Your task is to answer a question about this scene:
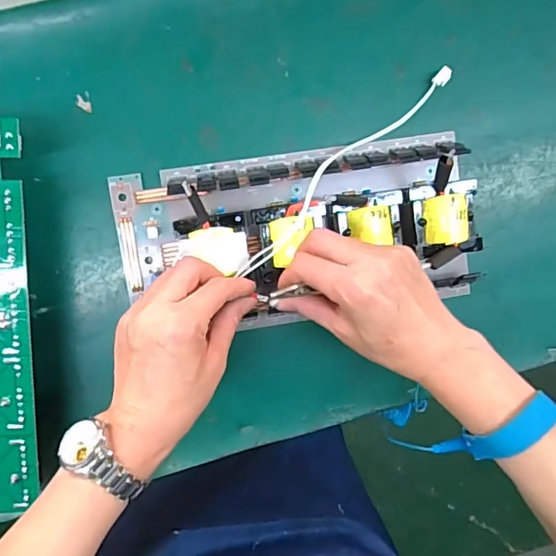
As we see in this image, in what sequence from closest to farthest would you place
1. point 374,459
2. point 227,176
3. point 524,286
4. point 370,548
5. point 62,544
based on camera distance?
point 62,544, point 227,176, point 524,286, point 370,548, point 374,459

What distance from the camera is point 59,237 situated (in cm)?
40.2

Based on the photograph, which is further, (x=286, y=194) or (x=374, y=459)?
(x=374, y=459)

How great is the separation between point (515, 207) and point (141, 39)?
1.127 ft

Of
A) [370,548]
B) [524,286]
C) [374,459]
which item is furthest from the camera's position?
[374,459]

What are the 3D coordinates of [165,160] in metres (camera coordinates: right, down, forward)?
(-0.093, -0.097, 0.405)

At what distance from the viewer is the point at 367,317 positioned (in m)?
0.31

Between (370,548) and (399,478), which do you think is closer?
(370,548)

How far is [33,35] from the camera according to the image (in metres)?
0.38

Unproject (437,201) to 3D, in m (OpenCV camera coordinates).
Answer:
(0.122, -0.059, 0.378)

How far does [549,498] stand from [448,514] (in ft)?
3.97

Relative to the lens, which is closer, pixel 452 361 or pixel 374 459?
pixel 452 361

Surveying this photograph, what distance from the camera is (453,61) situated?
41.0cm

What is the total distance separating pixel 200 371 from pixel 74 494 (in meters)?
0.10

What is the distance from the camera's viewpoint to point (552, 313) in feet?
1.49

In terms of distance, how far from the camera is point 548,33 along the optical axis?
0.42m

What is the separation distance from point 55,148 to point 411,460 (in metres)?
1.22

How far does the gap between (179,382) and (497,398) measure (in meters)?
0.19

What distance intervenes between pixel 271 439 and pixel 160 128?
281 mm

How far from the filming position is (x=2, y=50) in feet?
1.23

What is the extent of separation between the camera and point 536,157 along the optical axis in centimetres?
43.1

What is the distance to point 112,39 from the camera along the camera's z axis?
0.39m

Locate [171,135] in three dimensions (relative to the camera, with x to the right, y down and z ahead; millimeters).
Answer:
(-87, -117, 404)
